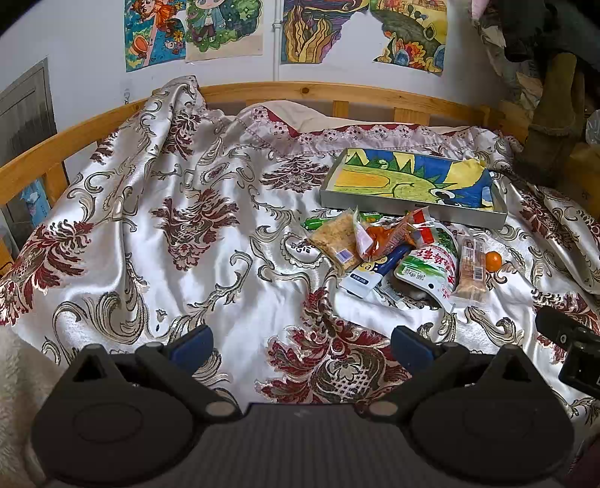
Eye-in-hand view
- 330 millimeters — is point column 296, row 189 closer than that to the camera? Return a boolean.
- false
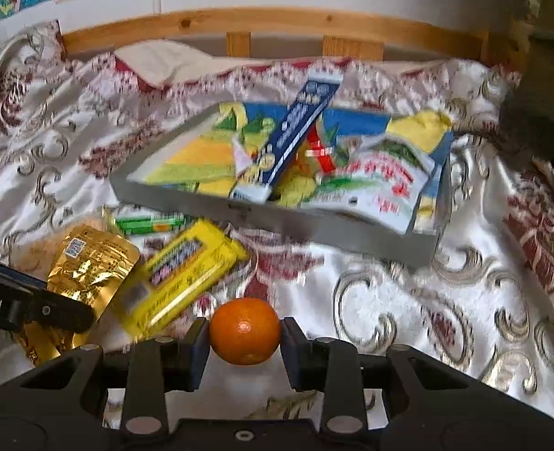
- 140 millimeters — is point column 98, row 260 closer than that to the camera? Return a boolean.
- false
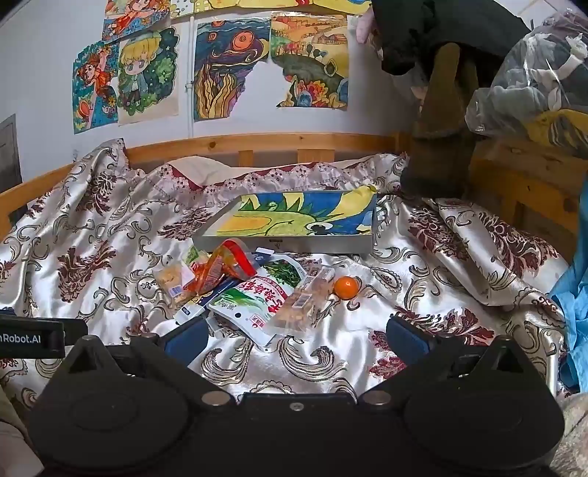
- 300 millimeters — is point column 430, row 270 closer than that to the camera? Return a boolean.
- false
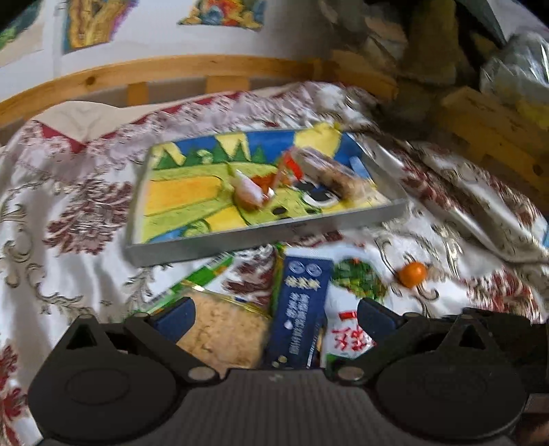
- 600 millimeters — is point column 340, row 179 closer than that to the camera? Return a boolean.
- true
